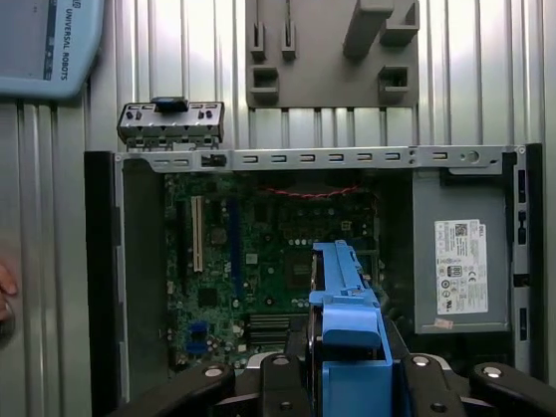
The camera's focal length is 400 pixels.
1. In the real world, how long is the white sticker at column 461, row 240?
7.7 centimeters
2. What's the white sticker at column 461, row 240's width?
4.2 centimeters
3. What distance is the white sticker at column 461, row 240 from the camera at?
32.3 centimeters
